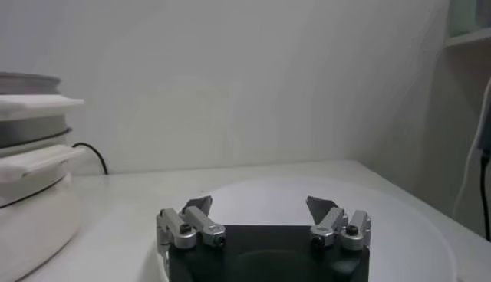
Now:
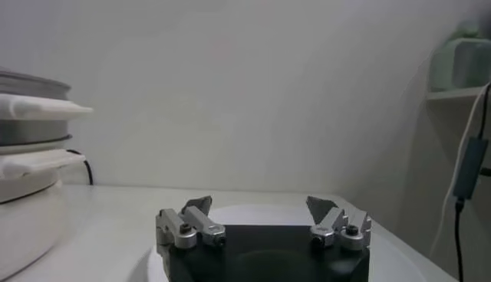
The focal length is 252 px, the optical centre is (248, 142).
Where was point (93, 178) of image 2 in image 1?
[107, 166]
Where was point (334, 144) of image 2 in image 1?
[345, 107]
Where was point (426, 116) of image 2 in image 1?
[446, 65]
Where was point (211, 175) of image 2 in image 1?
[221, 153]
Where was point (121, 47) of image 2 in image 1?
[111, 31]
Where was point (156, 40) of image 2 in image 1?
[145, 19]
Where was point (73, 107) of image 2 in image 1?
[61, 101]
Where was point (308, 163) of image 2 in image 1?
[318, 130]
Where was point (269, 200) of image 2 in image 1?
[282, 171]
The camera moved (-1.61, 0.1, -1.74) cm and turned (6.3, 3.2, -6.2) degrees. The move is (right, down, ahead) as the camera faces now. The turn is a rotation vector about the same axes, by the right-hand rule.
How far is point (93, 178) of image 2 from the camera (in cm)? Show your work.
Match in image 1: (107, 166)
Lens distortion: small
Corrected for the turn = (107, 166) rotated by (-6.3, -3.2, 6.2) degrees = (82, 179)
Shift in x = 82 - 93 = -11 px
Pixels from centre = 82 - 248 = -166 px
Depth = (focal length × move right - pixels from centre × move ahead) / shift = (252 × (-1.61) - (-166) × (-1.74)) / (-11) = (-405.72 - 288.84) / (-11) = -694.56 / (-11) = 63.1 cm
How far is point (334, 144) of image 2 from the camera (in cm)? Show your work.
Match in image 1: (345, 107)
Lens distortion: small
Corrected for the turn = (345, 107) rotated by (-6.3, -3.2, 6.2) degrees = (330, 145)
Shift in x = 330 - 334 = -4 px, too small to triangulate
Depth ≈ 66.7 cm
